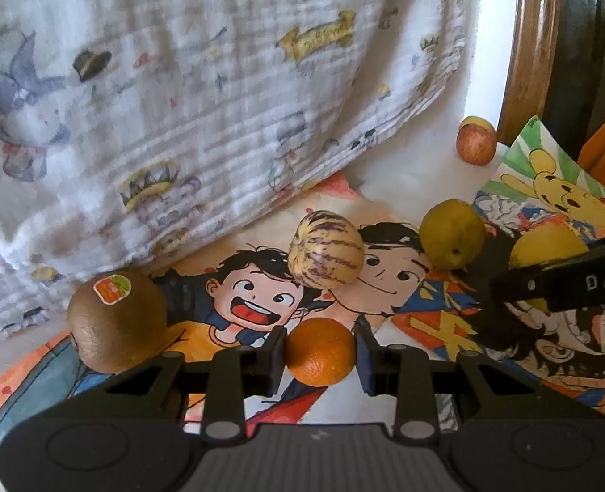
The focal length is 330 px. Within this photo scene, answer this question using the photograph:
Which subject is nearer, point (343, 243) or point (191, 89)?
point (191, 89)

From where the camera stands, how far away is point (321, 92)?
21.7 cm

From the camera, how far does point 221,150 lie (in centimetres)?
18.7

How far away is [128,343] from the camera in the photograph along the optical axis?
6.18 inches

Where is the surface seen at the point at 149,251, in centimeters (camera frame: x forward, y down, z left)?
(18.5, 0.3, 9.2)

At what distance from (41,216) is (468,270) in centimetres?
29.7

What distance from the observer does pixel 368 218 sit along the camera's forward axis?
31.1cm

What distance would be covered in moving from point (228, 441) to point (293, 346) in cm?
8.1

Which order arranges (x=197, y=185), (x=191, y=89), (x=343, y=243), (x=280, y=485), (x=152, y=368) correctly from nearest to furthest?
1. (x=280, y=485)
2. (x=152, y=368)
3. (x=191, y=89)
4. (x=197, y=185)
5. (x=343, y=243)

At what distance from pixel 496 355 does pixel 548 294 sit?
81 millimetres

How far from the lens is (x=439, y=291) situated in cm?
23.2

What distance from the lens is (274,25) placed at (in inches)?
6.42

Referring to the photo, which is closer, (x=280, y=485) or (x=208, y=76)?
(x=280, y=485)

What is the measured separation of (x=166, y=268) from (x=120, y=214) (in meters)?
0.08

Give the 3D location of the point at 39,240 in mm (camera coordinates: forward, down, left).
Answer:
(128, -3, 132)

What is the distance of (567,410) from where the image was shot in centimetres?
5.0

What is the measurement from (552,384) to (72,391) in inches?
11.92

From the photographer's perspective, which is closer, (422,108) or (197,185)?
(197,185)

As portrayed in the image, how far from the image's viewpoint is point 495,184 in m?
0.39

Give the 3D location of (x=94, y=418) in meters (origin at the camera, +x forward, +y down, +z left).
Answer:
(0.055, 0.037, 0.046)

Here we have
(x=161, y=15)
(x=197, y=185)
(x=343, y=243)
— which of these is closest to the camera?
(x=161, y=15)

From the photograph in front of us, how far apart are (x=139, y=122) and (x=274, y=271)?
146mm

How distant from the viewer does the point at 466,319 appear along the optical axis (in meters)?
0.21
